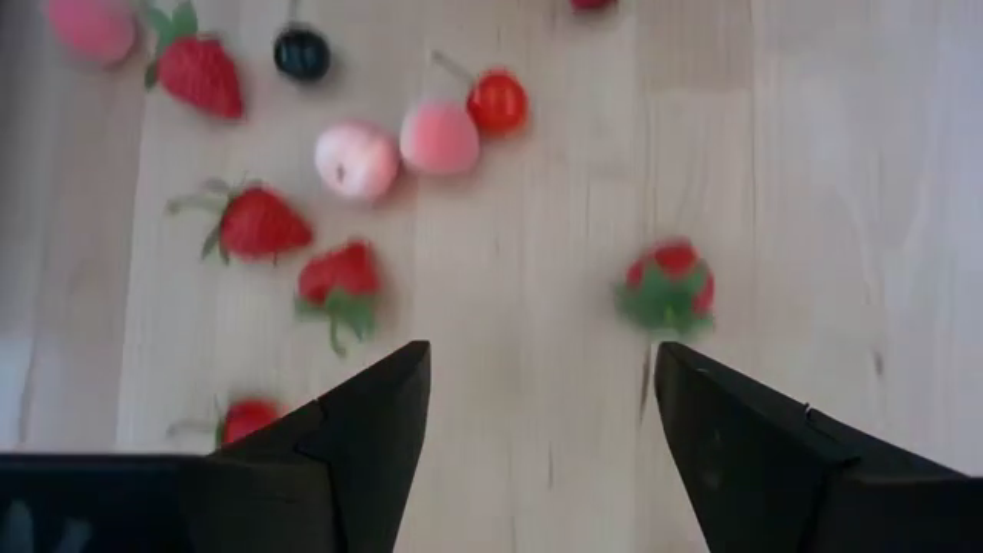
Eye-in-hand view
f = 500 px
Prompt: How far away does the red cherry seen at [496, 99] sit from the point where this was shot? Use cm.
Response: It's 19.9 cm away.

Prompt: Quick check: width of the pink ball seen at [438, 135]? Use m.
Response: I'd put it at 0.031 m.

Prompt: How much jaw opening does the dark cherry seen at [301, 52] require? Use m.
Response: It measures about 0.023 m.

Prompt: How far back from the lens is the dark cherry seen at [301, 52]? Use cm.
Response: About 21.2 cm.

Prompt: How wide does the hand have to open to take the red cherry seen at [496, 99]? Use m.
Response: Probably around 0.023 m.

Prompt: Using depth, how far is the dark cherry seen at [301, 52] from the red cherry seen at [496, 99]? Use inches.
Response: About 3.5 in, straight-line.

